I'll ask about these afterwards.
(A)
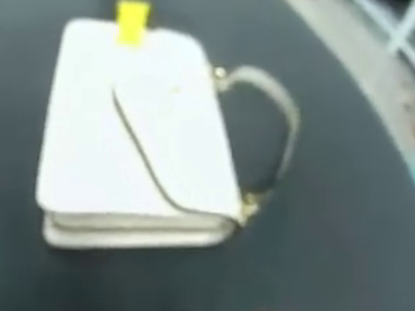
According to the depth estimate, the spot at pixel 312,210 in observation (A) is 306mm from the camera.
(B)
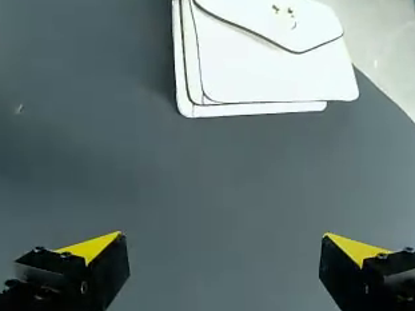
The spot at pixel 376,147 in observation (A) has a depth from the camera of 402mm.
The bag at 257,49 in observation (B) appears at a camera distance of 236mm.
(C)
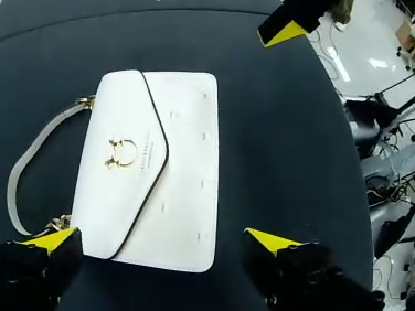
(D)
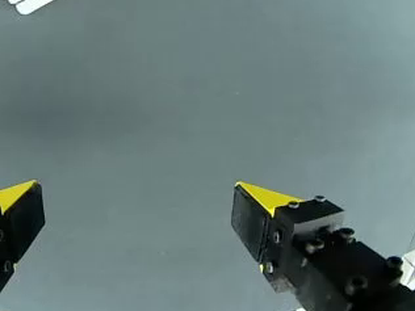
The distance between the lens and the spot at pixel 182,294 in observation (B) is 267mm.
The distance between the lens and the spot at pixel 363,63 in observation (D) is 374mm.
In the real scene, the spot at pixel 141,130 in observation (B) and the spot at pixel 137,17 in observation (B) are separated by 119mm, point to point.
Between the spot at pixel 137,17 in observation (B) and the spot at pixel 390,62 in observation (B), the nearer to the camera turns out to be the spot at pixel 137,17 in observation (B).
